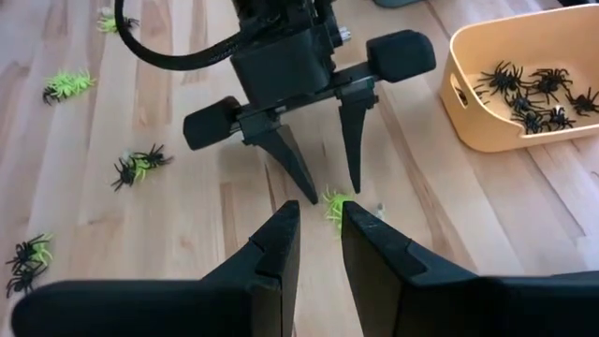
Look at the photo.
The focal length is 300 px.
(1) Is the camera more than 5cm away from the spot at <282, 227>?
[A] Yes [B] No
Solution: A
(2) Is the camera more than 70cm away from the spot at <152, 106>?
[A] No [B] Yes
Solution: A
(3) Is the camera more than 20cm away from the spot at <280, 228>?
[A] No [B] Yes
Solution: A
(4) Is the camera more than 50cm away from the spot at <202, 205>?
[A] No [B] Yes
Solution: A
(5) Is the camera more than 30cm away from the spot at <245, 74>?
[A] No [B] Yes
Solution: A
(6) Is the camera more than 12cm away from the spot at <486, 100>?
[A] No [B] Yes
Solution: B
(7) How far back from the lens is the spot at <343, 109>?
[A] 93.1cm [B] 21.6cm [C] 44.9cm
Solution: B
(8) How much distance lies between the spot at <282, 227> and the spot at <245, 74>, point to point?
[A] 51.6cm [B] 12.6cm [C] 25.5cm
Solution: B
